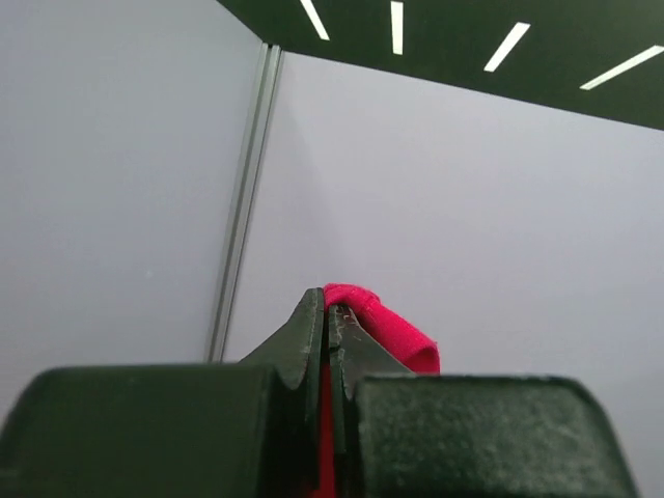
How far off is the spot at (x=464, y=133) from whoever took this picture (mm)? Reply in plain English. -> The distance from the camera to the spot at (x=464, y=133) is 651 millimeters.
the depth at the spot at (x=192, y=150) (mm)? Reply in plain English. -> Along the camera's viewing axis, the spot at (x=192, y=150) is 542 millimeters out.
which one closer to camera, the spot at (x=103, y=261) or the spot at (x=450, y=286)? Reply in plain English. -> Of the spot at (x=103, y=261) and the spot at (x=450, y=286), nearest the camera position is the spot at (x=103, y=261).
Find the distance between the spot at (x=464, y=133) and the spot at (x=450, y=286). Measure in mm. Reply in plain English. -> From the spot at (x=464, y=133) to the spot at (x=450, y=286) it is 251 millimeters.
